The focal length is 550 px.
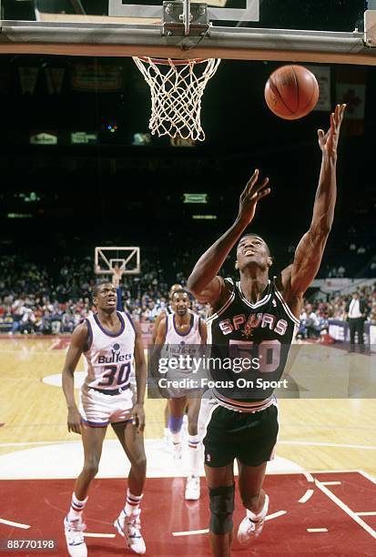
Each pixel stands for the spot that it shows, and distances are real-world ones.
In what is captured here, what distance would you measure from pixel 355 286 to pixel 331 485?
656 inches

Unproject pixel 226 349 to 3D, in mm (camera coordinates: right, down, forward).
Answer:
(225, 421, 3242)

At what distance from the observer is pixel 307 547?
12.2 ft

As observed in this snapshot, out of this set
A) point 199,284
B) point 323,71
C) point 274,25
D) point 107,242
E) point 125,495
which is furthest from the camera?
point 107,242

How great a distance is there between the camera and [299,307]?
3.24m

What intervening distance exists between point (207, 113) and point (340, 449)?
62.5 feet

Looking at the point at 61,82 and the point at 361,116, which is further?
the point at 61,82

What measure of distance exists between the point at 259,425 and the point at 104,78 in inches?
689

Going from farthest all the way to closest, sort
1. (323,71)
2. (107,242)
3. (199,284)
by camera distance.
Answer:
(107,242), (323,71), (199,284)

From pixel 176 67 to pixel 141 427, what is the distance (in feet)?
9.10

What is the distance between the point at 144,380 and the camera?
13.0ft

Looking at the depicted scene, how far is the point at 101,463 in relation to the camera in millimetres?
5477

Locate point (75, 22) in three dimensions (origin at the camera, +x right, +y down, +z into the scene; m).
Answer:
(-0.63, -1.43, 3.08)

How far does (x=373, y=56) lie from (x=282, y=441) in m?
4.47

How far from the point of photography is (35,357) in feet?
43.0

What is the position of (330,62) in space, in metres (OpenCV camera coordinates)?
(0.82, -1.24, 3.16)

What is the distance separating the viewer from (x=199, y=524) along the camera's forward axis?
4.09 m

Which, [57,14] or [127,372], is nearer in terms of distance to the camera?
[57,14]

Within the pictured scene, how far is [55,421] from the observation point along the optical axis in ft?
23.9

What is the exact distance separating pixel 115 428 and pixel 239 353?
1.18 meters

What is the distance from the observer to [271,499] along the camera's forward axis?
457 cm

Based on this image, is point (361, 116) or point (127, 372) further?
point (361, 116)

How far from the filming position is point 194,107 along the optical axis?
4.60m
